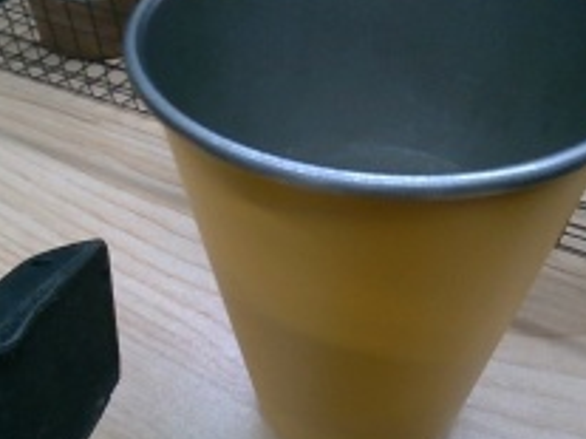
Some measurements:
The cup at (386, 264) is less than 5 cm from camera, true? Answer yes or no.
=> No
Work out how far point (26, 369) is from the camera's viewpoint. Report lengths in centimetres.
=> Somewhere near 6.7 cm.
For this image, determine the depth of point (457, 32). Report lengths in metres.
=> Around 0.135 m.
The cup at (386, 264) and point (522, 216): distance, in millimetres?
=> Close to 20 mm.
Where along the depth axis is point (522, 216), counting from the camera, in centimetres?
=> It's 8.2 cm away.
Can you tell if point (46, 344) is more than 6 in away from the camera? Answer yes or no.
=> No
